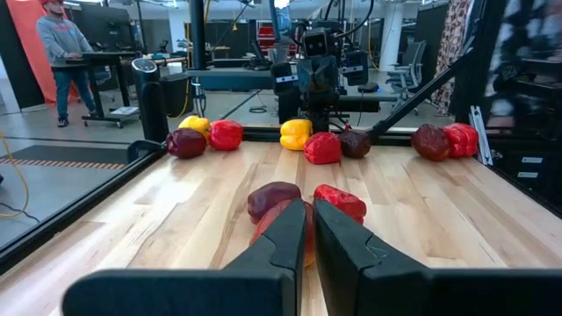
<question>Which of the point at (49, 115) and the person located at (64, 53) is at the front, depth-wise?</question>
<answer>The person located at (64, 53) is in front.</answer>
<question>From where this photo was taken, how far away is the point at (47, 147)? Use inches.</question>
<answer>It's about 113.0 inches away.</answer>
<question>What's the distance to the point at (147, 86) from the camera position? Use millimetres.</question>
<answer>Somewhere near 1368 millimetres.</answer>
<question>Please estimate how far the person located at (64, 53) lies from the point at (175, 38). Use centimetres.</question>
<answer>Just about 215.4 centimetres.</answer>
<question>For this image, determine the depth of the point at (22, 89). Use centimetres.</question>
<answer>388.4 centimetres from the camera.</answer>
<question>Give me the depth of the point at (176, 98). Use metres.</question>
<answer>About 3.546 metres from the camera.</answer>
